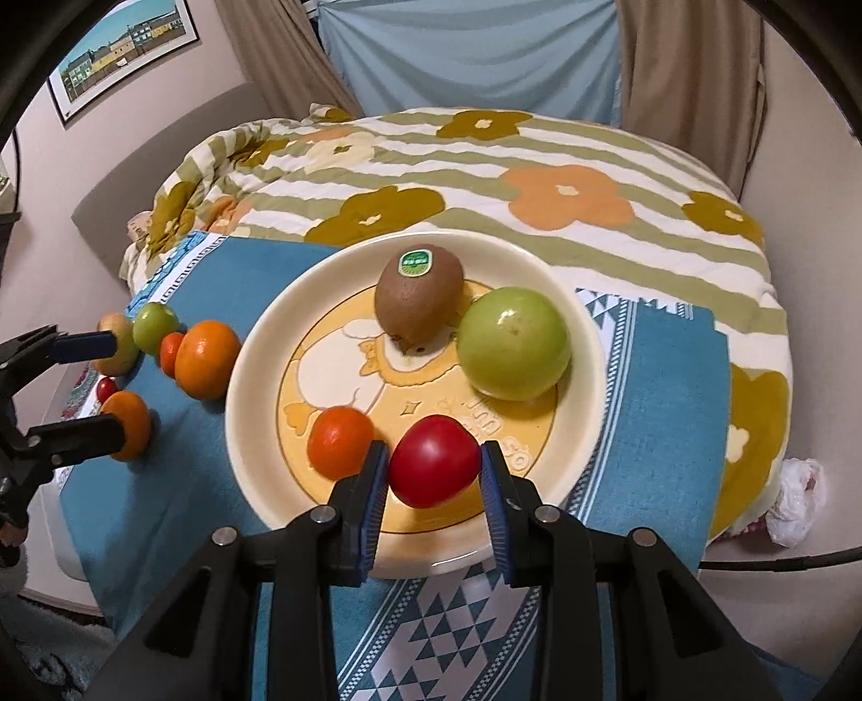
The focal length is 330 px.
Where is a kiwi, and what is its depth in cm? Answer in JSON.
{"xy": [419, 302], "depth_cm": 17.2}
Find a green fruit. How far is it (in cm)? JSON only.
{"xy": [513, 343], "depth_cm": 13.3}
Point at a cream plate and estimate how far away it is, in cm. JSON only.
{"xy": [259, 378], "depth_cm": 18.1}
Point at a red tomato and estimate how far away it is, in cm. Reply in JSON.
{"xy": [434, 468], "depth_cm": 10.5}
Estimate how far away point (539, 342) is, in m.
0.130
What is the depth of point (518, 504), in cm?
8.3
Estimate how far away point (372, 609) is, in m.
0.126
